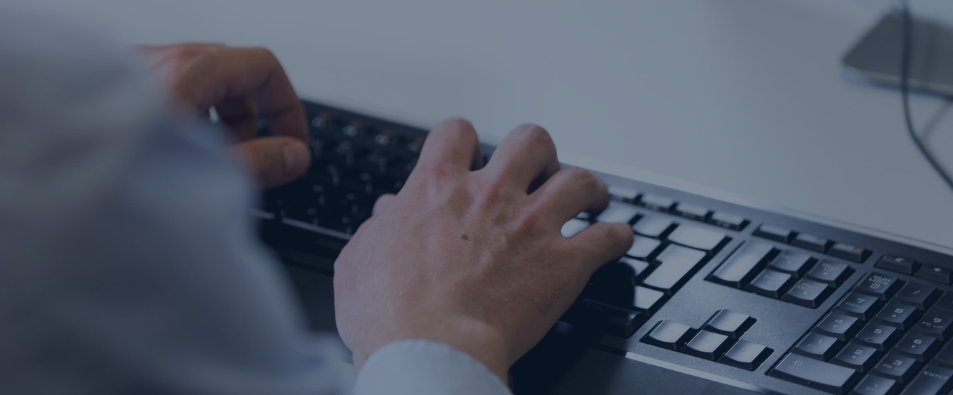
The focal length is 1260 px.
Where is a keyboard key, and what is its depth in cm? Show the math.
Location: (608, 318)
Edge pixels: (570, 312), (641, 325)
Span in the image = √((641 - 570)² + (325 - 312)²) = 72 px
True span ≈ 2.8 cm
Depth = focal length × true span / span in the image = 1260 × 2.8 / 72 = 49.0 cm
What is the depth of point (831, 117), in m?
0.633
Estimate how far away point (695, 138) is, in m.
0.630
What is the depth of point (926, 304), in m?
0.470
